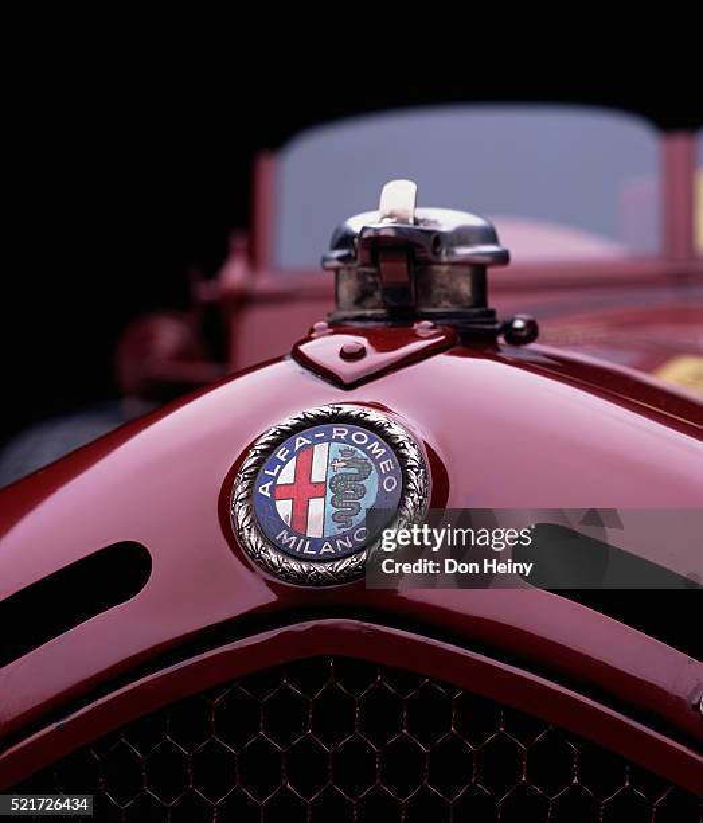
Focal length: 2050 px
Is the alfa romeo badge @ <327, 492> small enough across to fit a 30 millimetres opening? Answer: no
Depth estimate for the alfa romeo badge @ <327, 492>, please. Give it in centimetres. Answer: 75.9 centimetres from the camera.
